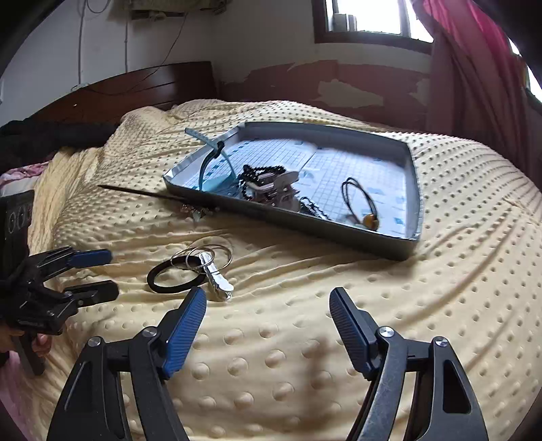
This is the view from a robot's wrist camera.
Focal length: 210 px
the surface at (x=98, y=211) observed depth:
27 centimetres
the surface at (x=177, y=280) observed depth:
18 centimetres
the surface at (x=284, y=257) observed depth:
19 centimetres
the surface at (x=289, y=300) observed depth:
15 centimetres
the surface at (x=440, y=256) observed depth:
16 centimetres
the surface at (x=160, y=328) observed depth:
7 centimetres
